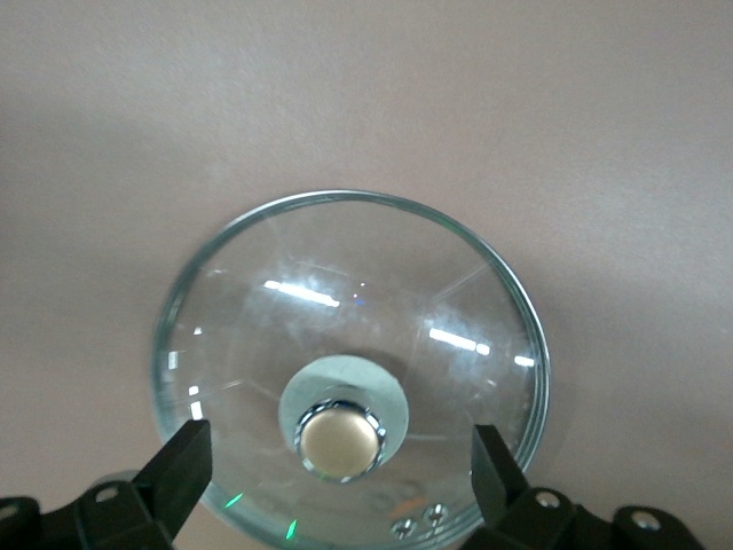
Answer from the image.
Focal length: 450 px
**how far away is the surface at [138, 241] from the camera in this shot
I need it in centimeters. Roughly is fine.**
26 cm

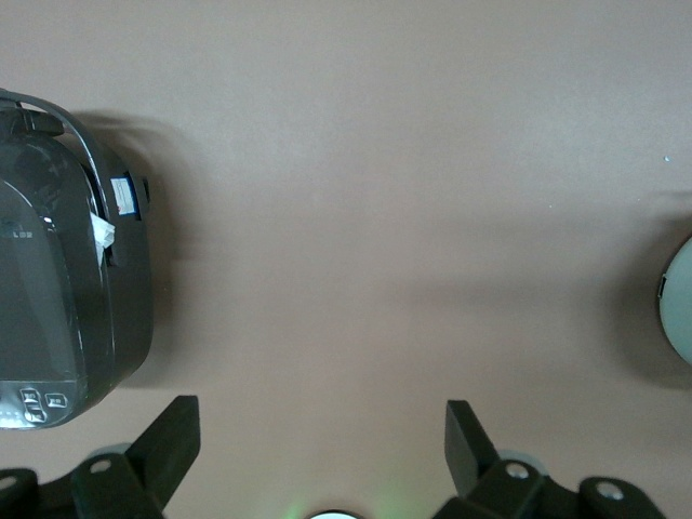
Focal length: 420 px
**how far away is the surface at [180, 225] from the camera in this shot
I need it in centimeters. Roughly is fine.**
61 cm

